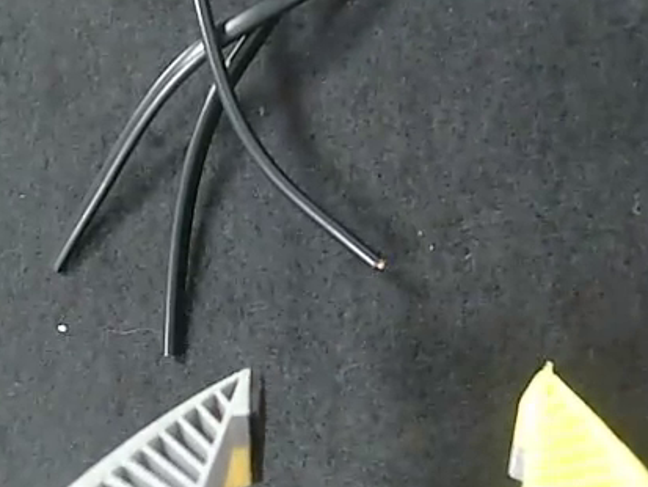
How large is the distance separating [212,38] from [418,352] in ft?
0.278

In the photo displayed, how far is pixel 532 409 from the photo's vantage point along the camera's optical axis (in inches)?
4.52

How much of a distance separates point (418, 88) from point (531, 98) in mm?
25

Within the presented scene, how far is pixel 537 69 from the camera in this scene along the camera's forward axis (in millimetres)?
155

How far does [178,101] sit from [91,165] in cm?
3.1

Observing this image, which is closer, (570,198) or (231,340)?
(570,198)

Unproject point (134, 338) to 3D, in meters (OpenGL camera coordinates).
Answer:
(-0.048, -0.024, -0.177)

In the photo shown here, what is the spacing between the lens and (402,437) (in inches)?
5.77

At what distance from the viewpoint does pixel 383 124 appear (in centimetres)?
16.5

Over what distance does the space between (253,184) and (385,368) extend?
0.183 feet

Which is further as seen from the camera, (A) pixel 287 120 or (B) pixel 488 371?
(A) pixel 287 120

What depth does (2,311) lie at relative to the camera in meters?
0.195

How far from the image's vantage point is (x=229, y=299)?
16.9 cm

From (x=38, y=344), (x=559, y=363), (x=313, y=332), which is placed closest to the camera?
(x=559, y=363)

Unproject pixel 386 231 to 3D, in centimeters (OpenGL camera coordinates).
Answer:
(1.4, 0.3, -15.8)

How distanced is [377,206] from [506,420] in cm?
5.3

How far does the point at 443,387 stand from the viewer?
0.479 ft

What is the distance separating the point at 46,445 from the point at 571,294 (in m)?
0.132

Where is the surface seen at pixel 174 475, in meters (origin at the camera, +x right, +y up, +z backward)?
(-0.021, -0.032, -0.096)

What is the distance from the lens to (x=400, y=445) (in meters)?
0.146

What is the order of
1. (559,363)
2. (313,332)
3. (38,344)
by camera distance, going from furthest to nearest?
(38,344) → (313,332) → (559,363)

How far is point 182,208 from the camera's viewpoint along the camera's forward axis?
175mm

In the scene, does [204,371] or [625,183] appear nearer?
[625,183]
